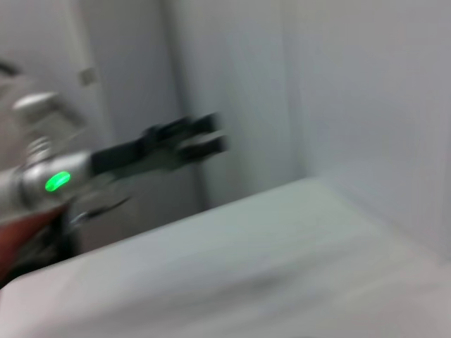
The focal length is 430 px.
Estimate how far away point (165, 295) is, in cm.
65.2
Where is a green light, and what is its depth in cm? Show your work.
Location: (58, 182)
Edge pixels: (45, 189), (69, 173)
Size in pixels = √((69 − 45)² + (189 − 173)²) = 29 px
Physical size ≈ 3.4 cm
Depth = focal length × physical size / size in pixels = 430 × 3.4 / 29 = 50.4 cm
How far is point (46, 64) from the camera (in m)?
1.24
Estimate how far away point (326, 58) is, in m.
0.70
